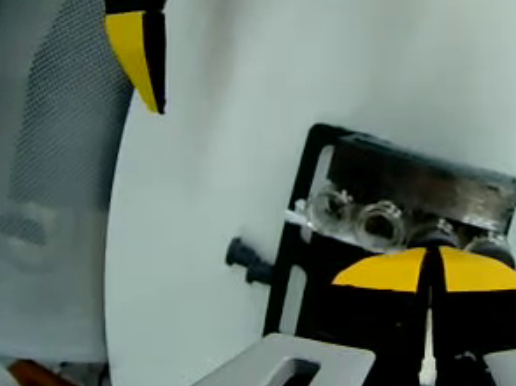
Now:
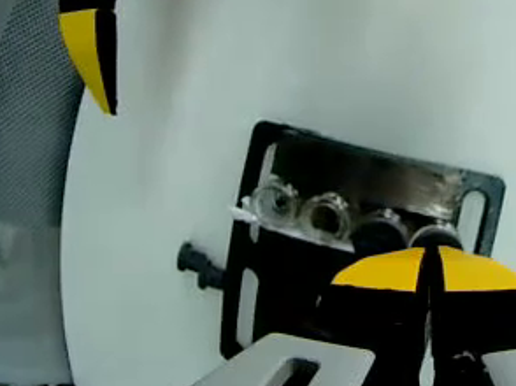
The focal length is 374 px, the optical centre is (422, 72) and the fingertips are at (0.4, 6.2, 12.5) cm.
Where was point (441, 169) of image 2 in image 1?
[497, 181]
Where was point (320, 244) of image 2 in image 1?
[372, 250]
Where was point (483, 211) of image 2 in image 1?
out of view
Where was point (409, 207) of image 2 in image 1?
[463, 218]
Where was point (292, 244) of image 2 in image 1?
[344, 248]
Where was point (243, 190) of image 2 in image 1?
[296, 192]
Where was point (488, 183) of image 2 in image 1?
out of view
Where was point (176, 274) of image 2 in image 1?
[223, 268]
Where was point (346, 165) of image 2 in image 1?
[403, 175]
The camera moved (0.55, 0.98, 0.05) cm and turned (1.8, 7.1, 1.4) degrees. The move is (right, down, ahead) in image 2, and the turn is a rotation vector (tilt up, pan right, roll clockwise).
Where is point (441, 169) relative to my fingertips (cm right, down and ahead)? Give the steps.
Match in image 1: (497, 181)
Lens distortion: too large to triangulate
Estimated depth ≈ 15.6 cm
Right of the camera = (x - centre x) · depth / focal length = (441 - 422) · 15.6 / 374 = 0.8 cm
Down from the camera = (y - centre y) · depth / focal length = (169 - 72) · 15.6 / 374 = 4.0 cm
Offset = (right, down, depth) - fingertips = (0.8, 4.0, 15.6) - (0.4, 6.2, 12.5) = (0.4, -2.2, 3.1) cm
If I closed now, would that point be between the fingertips? no
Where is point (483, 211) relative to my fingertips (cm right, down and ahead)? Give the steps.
Match in image 1: out of view, so can't triangulate
Estimated depth ≈ 18.8 cm
Right of the camera ≈ 3.3 cm
Down from the camera ≈ 7.4 cm
Offset = (right, down, depth) - fingertips = (3.3, 7.4, 18.8) - (0.4, 6.2, 12.5) = (2.9, 1.2, 6.3) cm
If I closed now, would that point be between the fingertips? no
